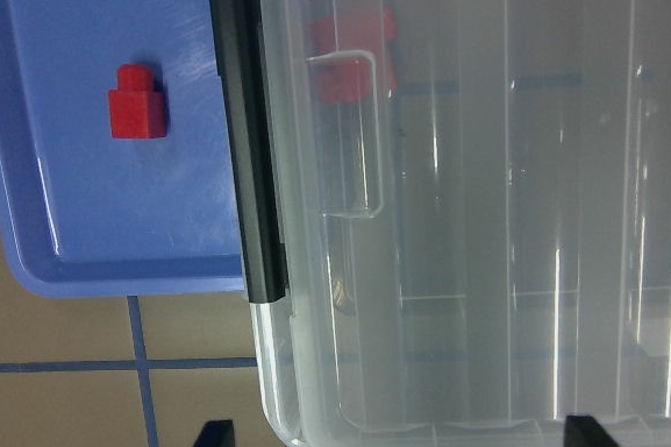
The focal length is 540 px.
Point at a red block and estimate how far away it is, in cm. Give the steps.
Pixel: (136, 101)
Opposite edges: (135, 63), (139, 138)
Size in pixels = sqrt((139 - 135)^2 + (138 - 63)^2) = 75 px
Actual size: about 6.0 cm
Depth = focal length * actual size / size in pixels = 540 * 6.0 / 75 = 43.2 cm
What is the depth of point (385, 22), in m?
0.42
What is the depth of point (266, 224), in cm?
28.9
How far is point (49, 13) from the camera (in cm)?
43.5
